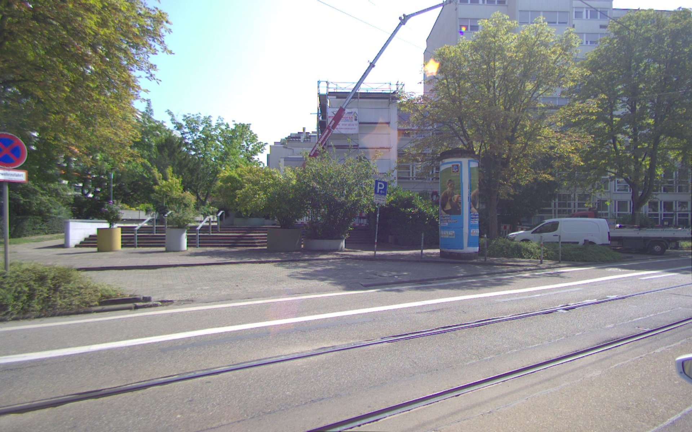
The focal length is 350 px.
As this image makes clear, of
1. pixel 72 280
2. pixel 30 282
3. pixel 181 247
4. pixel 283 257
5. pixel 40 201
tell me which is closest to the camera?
pixel 30 282

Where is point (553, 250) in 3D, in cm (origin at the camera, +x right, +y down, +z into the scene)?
(866, 130, 1505)

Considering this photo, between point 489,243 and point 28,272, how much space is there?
1551cm

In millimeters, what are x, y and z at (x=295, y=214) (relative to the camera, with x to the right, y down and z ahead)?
(-2431, -202, 16064)

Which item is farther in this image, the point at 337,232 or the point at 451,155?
the point at 337,232

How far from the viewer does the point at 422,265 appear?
12.4m

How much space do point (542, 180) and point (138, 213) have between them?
25.9 metres

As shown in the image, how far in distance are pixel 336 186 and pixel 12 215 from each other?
19479 mm

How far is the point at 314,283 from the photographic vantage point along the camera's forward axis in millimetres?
8952

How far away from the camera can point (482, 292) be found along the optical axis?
312 inches

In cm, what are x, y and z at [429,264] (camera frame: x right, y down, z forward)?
(294, 160, 1296)

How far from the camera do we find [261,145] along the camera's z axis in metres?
52.8

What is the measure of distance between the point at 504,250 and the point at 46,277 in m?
15.3

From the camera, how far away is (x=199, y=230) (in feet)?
67.8

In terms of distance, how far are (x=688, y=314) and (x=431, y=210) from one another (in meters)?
14.1

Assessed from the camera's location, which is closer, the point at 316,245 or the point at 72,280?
the point at 72,280

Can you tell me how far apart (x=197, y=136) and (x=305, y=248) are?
31.1m

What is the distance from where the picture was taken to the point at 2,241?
701 inches

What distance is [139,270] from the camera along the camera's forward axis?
10816 millimetres

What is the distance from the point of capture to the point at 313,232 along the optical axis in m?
17.5

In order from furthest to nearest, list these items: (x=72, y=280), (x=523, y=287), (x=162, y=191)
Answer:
(x=162, y=191), (x=523, y=287), (x=72, y=280)

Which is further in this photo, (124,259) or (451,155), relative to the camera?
(451,155)

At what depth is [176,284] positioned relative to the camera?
8.77 metres
